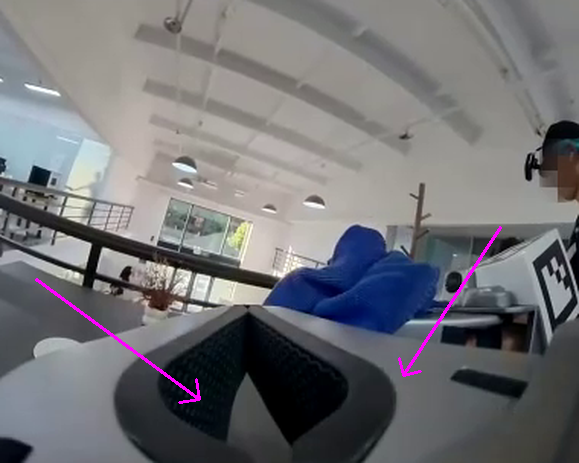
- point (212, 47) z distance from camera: 2.6 m.
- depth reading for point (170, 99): 3.7 m.
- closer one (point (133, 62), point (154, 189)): Point (133, 62).
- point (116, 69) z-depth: 2.3 m.
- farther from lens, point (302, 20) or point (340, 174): Point (340, 174).
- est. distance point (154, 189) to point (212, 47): 4.7 m.
